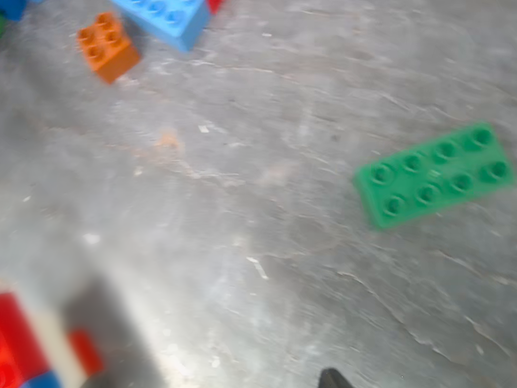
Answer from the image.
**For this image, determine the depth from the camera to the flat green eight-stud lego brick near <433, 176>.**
6.8 inches

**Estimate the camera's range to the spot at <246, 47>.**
8.7 inches

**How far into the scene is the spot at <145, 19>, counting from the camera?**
8.3 inches

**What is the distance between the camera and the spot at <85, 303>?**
7.8 inches

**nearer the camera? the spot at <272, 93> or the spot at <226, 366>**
The spot at <226, 366>

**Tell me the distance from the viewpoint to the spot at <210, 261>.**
7.7 inches

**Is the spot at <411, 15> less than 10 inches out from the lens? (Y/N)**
Y

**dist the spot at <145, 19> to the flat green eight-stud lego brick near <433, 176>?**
7.7 inches

